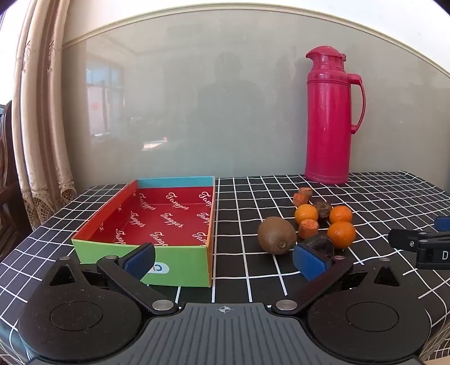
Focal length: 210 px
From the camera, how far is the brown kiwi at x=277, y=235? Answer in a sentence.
The distance from the camera to the brown kiwi at x=277, y=235 is 249 millimetres.

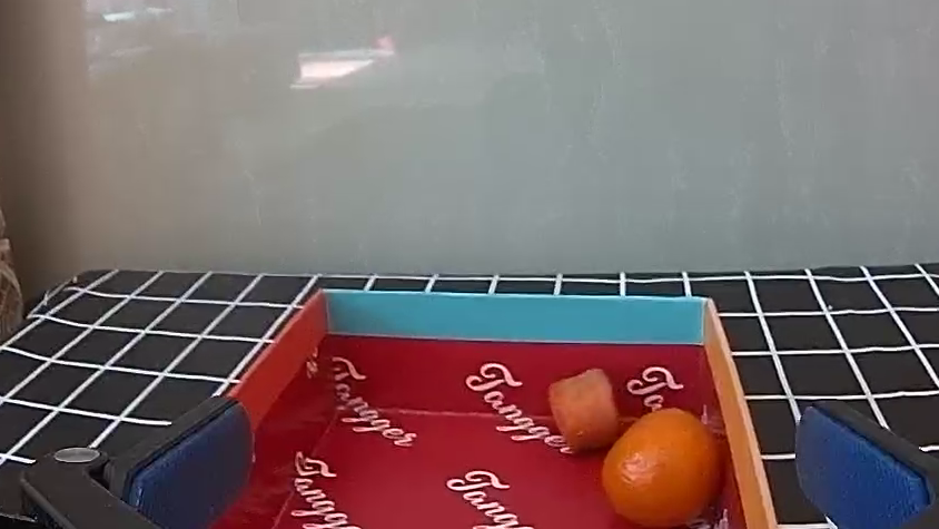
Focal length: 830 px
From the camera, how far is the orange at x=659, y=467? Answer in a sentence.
The distance from the camera to the orange at x=659, y=467 is 261 millimetres.

